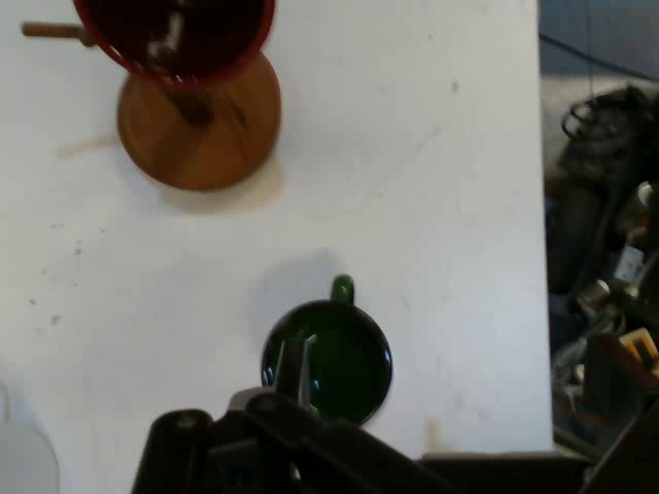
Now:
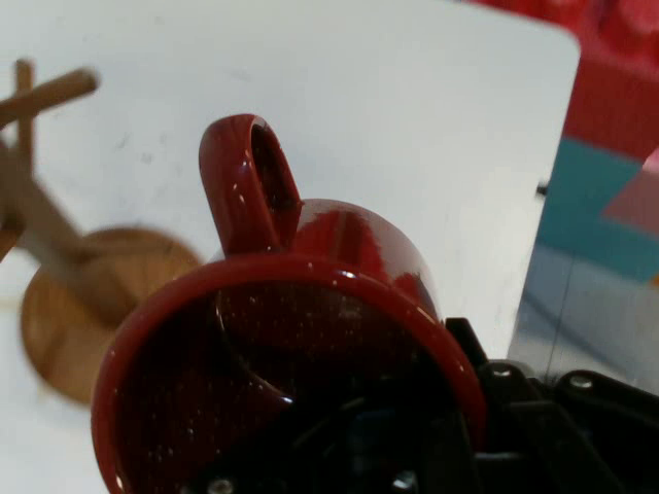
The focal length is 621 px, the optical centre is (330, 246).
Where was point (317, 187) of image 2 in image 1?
out of view
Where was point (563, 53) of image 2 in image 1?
out of view
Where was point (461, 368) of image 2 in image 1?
moved
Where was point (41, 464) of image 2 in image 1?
[191, 226]
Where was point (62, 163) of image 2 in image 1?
out of view
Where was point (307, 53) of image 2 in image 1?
out of view
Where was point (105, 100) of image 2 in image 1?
out of view
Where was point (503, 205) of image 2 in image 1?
out of view
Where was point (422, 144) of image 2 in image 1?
out of view
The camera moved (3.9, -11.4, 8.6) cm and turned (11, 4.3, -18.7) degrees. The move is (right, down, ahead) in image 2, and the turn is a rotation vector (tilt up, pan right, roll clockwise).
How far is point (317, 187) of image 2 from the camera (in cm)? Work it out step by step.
Same point in image 1: out of view, so can't triangulate
Depth: about 55.1 cm
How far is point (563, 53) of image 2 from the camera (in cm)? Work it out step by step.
Same point in image 1: out of view, so can't triangulate
Depth: about 63.4 cm
